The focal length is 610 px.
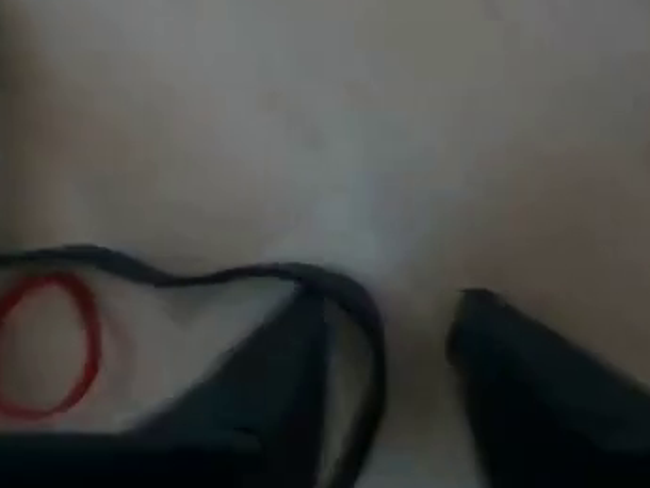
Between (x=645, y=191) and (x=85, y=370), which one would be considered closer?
(x=645, y=191)

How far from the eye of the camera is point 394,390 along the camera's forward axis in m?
0.096

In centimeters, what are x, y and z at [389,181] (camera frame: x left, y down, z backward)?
(-1.0, -1.0, -9.5)

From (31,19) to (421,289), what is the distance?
0.089 m

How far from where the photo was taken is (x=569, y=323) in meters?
0.093

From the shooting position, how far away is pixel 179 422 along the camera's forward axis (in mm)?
61

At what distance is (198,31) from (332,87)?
0.089 ft

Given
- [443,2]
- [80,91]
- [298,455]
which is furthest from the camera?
[80,91]

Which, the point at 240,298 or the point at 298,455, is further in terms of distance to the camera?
the point at 240,298

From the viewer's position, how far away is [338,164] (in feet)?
0.321

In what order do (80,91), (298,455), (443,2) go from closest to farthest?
(298,455), (443,2), (80,91)

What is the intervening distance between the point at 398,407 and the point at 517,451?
0.075 feet

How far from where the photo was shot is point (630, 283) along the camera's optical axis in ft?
0.294

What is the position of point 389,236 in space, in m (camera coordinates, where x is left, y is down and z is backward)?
(-0.010, -0.001, -0.096)

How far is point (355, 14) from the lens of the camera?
0.096 meters

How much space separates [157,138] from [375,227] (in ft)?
0.140

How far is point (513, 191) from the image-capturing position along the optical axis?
0.090 m

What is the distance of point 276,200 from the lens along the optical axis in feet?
0.332

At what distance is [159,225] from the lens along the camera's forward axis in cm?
10.8

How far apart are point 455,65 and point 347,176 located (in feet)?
0.078

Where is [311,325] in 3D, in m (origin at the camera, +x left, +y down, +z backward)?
(0.002, 0.011, -0.088)

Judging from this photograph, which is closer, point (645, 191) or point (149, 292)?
point (645, 191)
